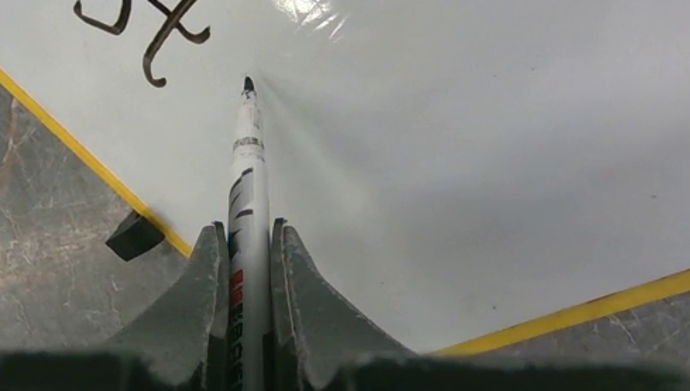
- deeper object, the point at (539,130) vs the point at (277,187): The point at (277,187)
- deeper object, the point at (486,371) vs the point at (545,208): The point at (545,208)
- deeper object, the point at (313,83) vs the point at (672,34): The point at (313,83)
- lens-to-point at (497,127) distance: 7 in
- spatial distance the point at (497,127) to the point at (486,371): 6 in
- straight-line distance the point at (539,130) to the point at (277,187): 3 in
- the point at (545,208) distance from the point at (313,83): 3 in
